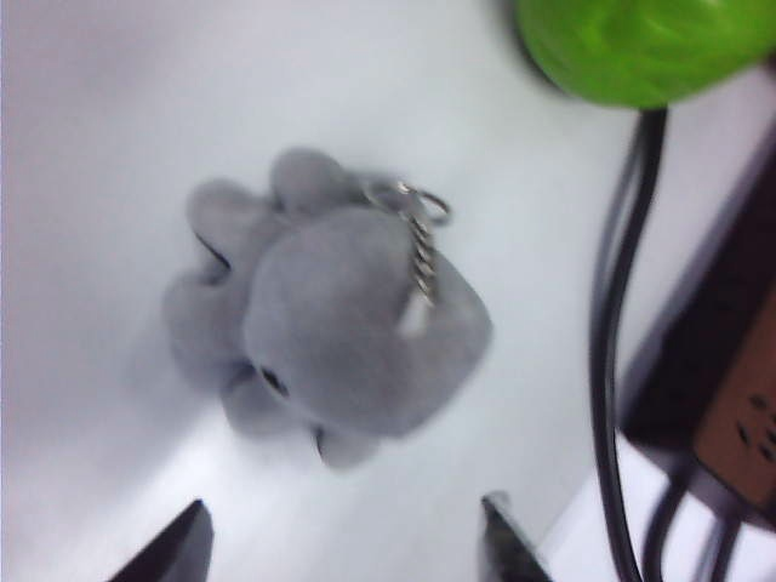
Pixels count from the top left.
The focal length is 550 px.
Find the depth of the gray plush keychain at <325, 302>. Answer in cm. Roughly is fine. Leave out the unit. 12
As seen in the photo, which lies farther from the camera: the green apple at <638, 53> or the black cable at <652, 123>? black cable
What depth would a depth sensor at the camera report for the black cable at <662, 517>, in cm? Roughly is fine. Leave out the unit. 23
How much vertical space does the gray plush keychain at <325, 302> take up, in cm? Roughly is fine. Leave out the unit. 6
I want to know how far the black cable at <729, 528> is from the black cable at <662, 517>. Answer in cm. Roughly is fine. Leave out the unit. 4
